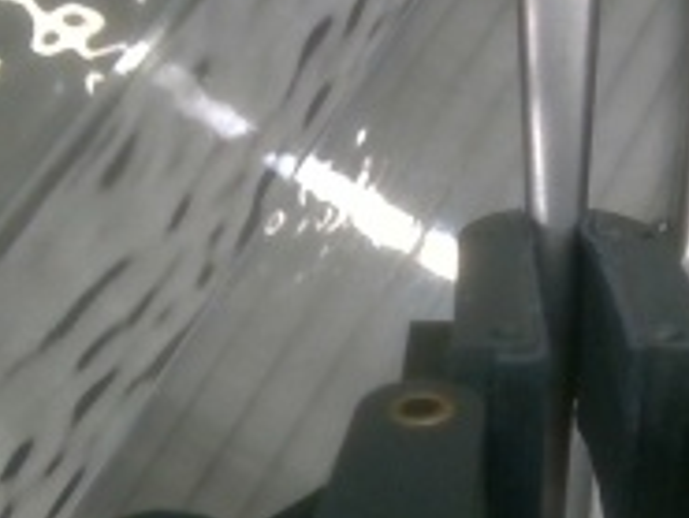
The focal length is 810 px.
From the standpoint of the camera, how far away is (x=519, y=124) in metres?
0.174

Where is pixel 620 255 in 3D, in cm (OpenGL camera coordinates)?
(2.9, 0.0, -8.1)

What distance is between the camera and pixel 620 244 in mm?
83

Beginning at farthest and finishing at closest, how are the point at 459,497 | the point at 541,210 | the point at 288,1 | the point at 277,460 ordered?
1. the point at 277,460
2. the point at 288,1
3. the point at 541,210
4. the point at 459,497

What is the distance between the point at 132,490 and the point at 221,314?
0.037 meters

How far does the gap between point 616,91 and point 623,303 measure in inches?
4.65

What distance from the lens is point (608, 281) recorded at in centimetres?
7.7

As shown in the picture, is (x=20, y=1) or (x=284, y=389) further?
(x=284, y=389)

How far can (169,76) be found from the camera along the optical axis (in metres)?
0.114

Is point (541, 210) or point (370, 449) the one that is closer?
point (370, 449)

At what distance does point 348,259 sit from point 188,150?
0.054 meters

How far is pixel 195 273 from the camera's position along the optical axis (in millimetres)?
159

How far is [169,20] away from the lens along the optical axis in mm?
108

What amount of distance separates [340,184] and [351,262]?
1.7 cm

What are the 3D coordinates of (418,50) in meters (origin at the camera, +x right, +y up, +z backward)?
(0.017, 0.048, -0.183)

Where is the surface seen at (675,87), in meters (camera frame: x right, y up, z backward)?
(0.076, 0.040, -0.176)

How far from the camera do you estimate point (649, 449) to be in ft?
0.225

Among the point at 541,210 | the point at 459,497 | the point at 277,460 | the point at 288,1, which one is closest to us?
the point at 459,497

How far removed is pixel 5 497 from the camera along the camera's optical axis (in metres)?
0.138

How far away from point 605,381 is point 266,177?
3.97 inches

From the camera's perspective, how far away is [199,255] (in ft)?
0.511

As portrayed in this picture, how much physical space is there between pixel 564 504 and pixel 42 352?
76mm
